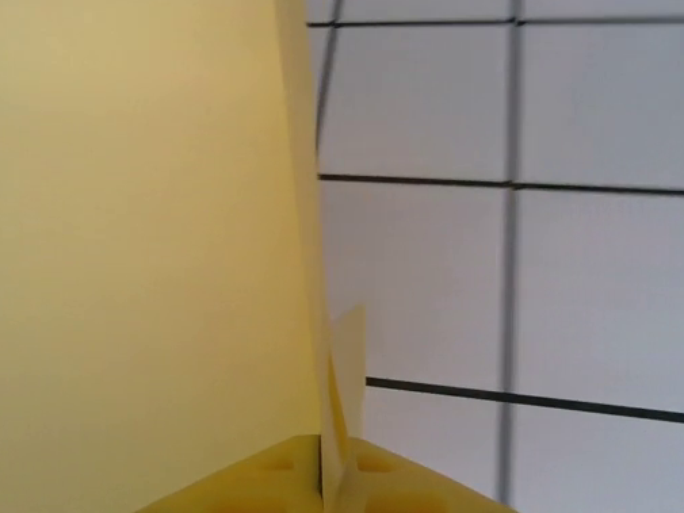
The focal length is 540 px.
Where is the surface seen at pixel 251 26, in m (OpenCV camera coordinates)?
(-0.022, -0.057, 0.132)

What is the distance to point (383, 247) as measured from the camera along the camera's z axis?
25.7 centimetres

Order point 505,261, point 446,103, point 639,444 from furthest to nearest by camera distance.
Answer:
point 446,103, point 505,261, point 639,444

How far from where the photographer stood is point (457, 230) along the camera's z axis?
25.5cm

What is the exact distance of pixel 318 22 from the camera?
315 millimetres

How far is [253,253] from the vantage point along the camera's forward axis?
0.13 meters

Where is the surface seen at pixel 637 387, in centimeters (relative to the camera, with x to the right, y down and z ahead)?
(12.0, 5.3, 21.9)

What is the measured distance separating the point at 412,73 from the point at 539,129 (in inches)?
2.88

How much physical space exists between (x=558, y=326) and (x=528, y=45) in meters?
0.15

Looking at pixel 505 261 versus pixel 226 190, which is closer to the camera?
pixel 226 190

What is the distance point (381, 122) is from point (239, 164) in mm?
164

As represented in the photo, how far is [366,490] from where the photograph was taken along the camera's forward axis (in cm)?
7.1

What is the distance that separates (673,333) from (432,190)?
12.0 cm

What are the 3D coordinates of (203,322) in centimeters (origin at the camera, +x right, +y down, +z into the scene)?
(-3.5, 1.7, 13.4)

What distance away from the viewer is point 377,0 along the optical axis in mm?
315

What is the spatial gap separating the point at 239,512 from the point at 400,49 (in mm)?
276

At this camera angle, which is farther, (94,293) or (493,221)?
(493,221)

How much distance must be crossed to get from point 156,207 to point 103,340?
0.04 m

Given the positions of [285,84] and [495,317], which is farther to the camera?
[495,317]

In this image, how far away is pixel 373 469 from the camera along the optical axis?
7.8cm

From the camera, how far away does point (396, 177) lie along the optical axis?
0.27 m

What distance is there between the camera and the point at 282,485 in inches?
2.87

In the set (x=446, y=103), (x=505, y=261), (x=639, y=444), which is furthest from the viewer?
(x=446, y=103)
